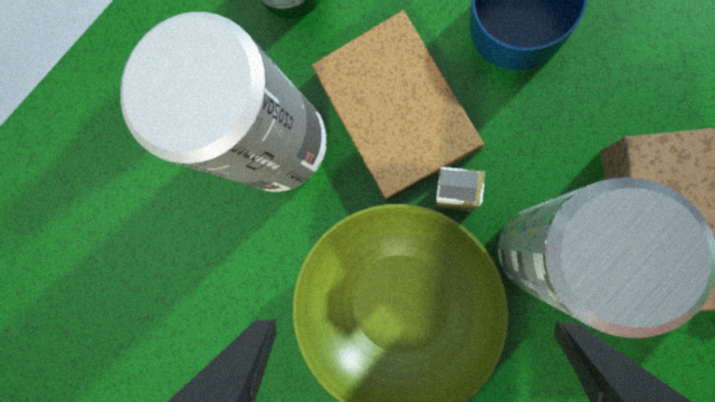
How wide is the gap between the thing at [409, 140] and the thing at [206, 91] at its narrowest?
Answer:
1.1 cm
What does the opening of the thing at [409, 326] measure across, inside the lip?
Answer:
11.5 cm
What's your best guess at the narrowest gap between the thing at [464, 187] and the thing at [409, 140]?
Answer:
0.6 cm
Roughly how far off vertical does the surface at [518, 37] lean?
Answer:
90°
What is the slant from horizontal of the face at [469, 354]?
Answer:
46°
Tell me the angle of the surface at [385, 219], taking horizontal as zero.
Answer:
54°
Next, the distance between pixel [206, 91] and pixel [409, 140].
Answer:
13.3 cm
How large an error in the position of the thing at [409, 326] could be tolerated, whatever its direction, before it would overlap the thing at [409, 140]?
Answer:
1.3 cm
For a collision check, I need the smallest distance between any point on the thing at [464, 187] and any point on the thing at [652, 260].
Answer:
2.1 cm
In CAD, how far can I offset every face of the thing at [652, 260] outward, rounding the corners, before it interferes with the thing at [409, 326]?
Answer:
0.6 cm
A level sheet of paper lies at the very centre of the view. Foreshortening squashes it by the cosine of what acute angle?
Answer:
11°
